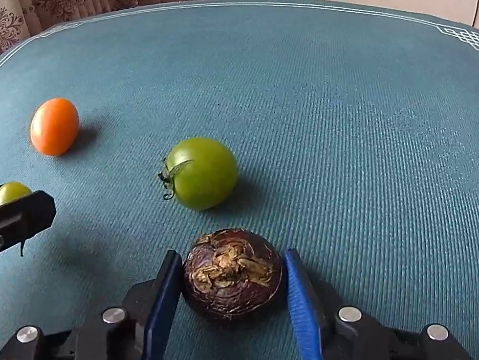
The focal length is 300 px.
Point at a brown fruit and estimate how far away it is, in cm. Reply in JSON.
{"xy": [233, 274], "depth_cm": 10.0}
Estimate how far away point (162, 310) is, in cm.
8.5
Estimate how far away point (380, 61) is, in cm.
23.6
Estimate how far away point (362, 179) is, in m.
0.154
